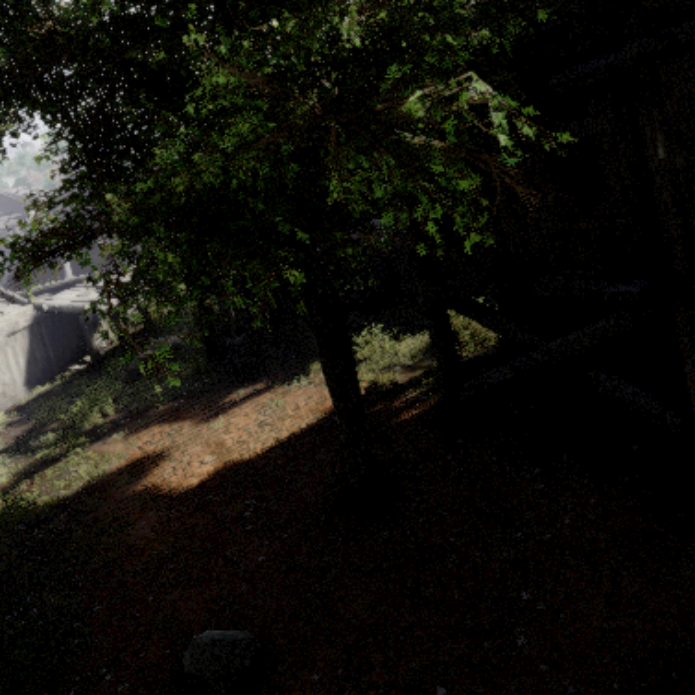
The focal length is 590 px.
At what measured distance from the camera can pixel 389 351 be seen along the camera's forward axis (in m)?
16.7

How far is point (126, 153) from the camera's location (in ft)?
28.3

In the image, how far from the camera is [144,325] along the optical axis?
27.7m

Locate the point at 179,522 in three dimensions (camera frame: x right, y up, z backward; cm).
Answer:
(-330, -333, -1163)

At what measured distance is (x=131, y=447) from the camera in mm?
15442

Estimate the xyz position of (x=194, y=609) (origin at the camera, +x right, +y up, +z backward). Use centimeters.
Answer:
(-238, -392, -933)

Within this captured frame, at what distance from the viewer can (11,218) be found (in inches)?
1936

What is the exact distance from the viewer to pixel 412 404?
13612 millimetres

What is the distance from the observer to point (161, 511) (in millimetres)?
12133

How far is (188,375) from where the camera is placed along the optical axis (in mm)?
19788

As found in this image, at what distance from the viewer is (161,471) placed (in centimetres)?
1382

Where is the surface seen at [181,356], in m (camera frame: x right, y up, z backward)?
(-6.18, -0.28, -21.45)
